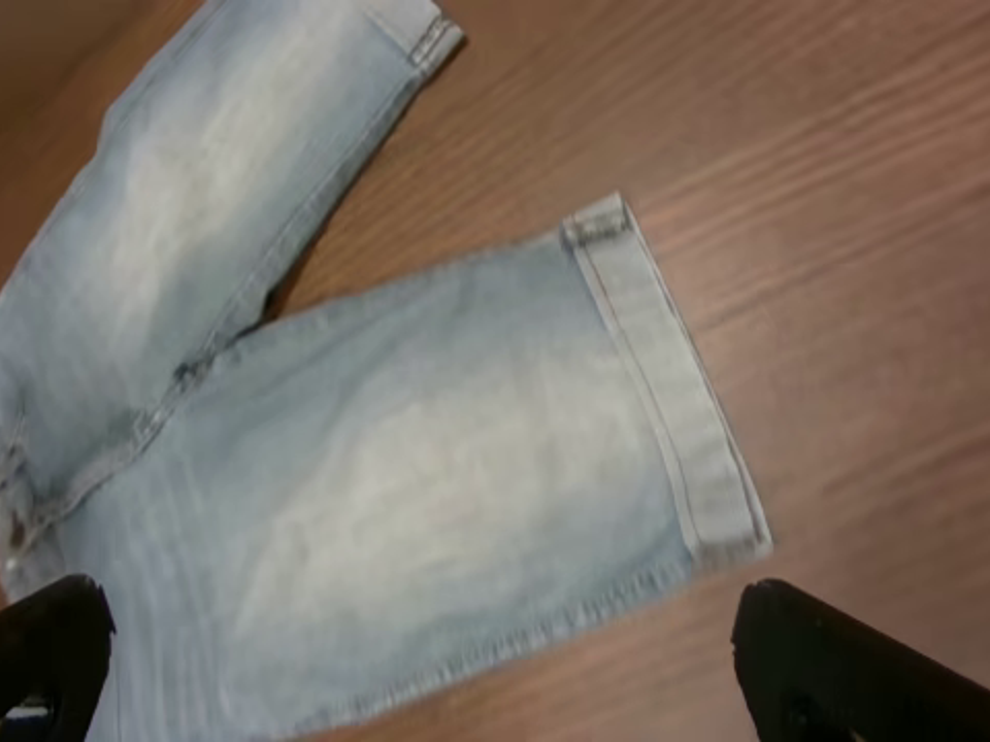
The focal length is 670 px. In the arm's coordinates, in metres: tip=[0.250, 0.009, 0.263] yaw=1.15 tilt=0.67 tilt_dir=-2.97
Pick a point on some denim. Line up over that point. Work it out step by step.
Denim: pixel (370, 491)
Going straight down, the gripper lands at: (638, 489)
Gap right in the image ≈ -0.158 m
Gap up in the image ≈ -0.006 m
Image right, in the arm's axes = (cos(yaw), sin(yaw)) = (cos(1.15), sin(1.15)) = (0.408, 0.913)
Image up, in the arm's axes = (-sin(yaw), cos(yaw)) = (-0.913, 0.408)
Move = gap right × image right + gap up × image up = -0.158 × (0.408, 0.913) + (-0.006) × (-0.913, 0.408) = (-0.059, -0.147) m
Goal = tip + move = (0.250, 0.009) + (-0.059, -0.147) = (0.191, -0.138) m
Length of the move = √((-0.059)² + (-0.147)²) = 0.158 m
Lined up before the move (within 0.02 m)? 0.158 ≥ 0.02, so no
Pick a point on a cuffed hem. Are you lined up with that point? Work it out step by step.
Cuffed hem: pixel (722, 518)
Going straight down, the gripper lands at: (638, 489)
Gap right in the image ≈ 0.040 m
Gap up in the image ≈ -0.013 m
Image right, in the arm's axes = (cos(yaw), sin(yaw)) = (cos(1.15), sin(1.15)) = (0.408, 0.913)
Image up, in the arm's axes = (-sin(yaw), cos(yaw)) = (-0.913, 0.408)
Move = gap right × image right + gap up × image up = 0.040 × (0.408, 0.913) + (-0.013) × (-0.913, 0.408) = (0.028, 0.031) m
Goal = tip + move = (0.250, 0.009) + (0.028, 0.031) = (0.278, 0.040) m
Length of the move = √(0.028² + 0.031²) = 0.042 m
Lined up (within 0.02 m)? 0.042 ≥ 0.02, so no
